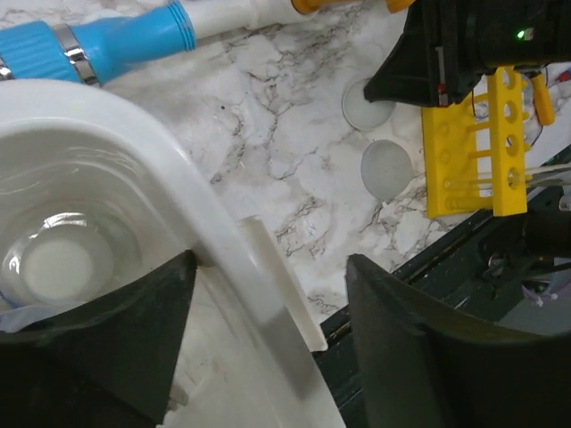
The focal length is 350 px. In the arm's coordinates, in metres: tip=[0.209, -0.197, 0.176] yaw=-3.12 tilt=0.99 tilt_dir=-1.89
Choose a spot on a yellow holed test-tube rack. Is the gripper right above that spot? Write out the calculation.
Yellow holed test-tube rack: pixel (451, 128)
Where the gripper would land: (193, 245)
Offset right in the picture ≈ 0.286 m
Offset up in the picture ≈ 0.128 m
Picture right, in the arm's axes = (cos(yaw), sin(yaw)) = (cos(-3.12), sin(-3.12)) = (-1.000, -0.022)
Picture up, in the arm's axes = (-sin(yaw), cos(yaw)) = (0.022, -1.000)
Move = offset right × picture right + offset up × picture up = 0.286 × (-1.000, -0.022) + 0.128 × (0.022, -1.000) = (-0.283, -0.134) m
New position = tip + move = (0.209, -0.197) + (-0.283, -0.134) = (-0.074, -0.331) m
Length of the move = √((-0.283)² + (-0.134)²) = 0.313 m
Lined up (within 0.02 m)? 0.313 ≥ 0.02, so no
